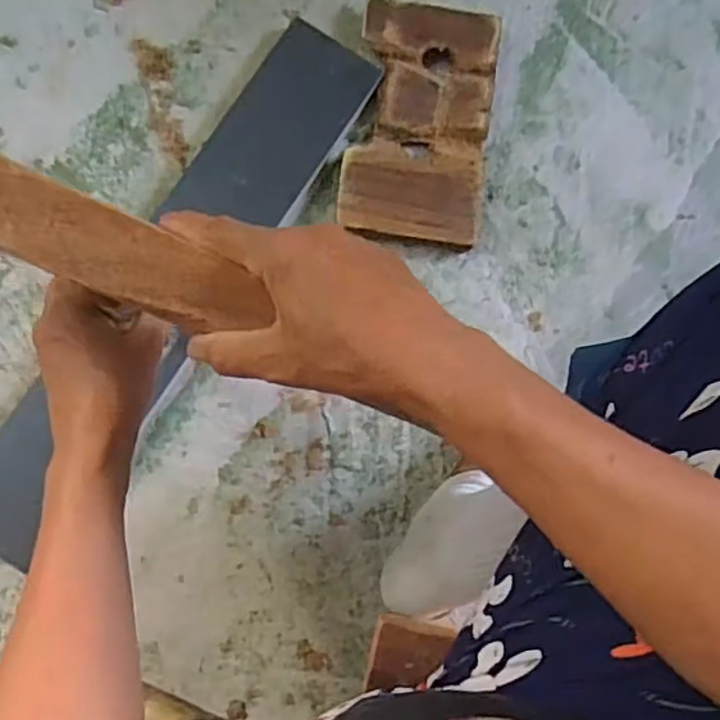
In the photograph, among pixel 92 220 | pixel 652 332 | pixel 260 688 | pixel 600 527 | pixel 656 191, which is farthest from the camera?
pixel 656 191

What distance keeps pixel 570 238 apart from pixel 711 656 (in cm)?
44.4

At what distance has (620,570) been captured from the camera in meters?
0.29

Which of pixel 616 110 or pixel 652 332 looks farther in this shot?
pixel 616 110

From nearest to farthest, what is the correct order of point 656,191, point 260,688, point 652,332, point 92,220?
point 92,220, point 652,332, point 260,688, point 656,191

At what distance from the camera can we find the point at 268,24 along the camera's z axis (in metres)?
0.65

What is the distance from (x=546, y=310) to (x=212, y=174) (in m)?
0.32

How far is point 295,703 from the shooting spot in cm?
59.5

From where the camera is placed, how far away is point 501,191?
0.65 meters

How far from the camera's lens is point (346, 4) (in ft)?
2.13

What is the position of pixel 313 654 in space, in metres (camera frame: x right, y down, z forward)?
(-0.039, 0.246, 0.601)

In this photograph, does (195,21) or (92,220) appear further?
(195,21)

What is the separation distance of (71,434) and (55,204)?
5.20 inches

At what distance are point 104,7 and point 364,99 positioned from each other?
9.41 inches

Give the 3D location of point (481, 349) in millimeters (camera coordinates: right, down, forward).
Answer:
(52, -5, 312)

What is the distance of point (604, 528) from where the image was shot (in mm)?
285

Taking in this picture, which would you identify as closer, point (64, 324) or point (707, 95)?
point (64, 324)

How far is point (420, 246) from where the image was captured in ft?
2.10

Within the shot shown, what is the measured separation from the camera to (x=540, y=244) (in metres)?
0.65

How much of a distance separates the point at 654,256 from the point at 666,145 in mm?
105

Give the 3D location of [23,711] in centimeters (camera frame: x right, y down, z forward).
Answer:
(-14.6, 15.3, 31.2)

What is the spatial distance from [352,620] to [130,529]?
0.20 metres

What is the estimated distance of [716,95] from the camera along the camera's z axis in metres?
0.67
